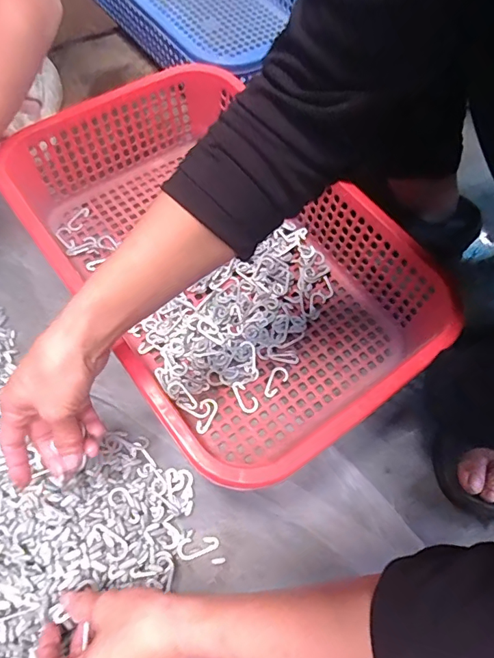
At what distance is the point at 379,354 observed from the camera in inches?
20.15

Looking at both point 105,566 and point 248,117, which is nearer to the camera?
point 248,117

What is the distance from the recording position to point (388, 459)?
0.456 metres

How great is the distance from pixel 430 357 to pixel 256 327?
7.37 inches

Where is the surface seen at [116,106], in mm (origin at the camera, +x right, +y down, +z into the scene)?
(-152, -259, 541)

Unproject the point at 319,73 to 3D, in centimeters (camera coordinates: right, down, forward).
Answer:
(4.2, -14.5, 26.3)

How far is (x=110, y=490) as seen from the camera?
1.362 ft

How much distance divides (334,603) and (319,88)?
0.291 metres

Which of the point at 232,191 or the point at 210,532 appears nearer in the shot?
the point at 232,191

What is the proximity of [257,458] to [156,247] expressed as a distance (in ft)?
0.804

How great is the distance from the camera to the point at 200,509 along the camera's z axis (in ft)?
1.404

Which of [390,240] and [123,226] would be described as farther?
[123,226]

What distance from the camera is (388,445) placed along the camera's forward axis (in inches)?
18.27

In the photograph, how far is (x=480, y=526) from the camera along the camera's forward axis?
0.434 meters

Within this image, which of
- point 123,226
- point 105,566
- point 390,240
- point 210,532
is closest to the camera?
point 105,566

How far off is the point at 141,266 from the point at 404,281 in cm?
29.8

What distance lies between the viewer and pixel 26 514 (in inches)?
15.54

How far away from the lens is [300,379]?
1.618 ft

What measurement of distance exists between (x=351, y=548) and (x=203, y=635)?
0.593 feet

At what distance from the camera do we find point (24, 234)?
21.86 inches

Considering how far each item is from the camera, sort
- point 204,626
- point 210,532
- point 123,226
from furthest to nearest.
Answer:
point 123,226
point 210,532
point 204,626

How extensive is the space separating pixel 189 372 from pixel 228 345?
0.169ft

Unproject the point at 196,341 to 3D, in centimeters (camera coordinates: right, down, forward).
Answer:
(-5.5, 1.5, 49.8)
